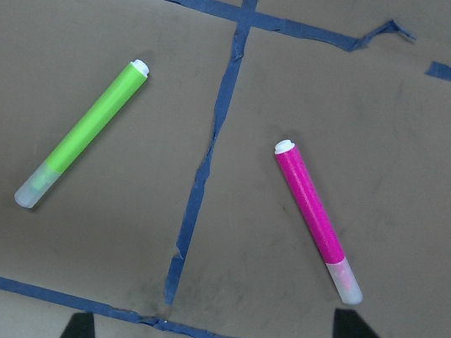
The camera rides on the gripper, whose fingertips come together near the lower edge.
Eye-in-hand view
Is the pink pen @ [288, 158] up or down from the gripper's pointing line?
It's up in the gripper's frame.
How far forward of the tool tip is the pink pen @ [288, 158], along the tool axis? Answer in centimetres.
Estimated 12.0 cm.
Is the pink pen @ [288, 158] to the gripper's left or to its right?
Right, I think.
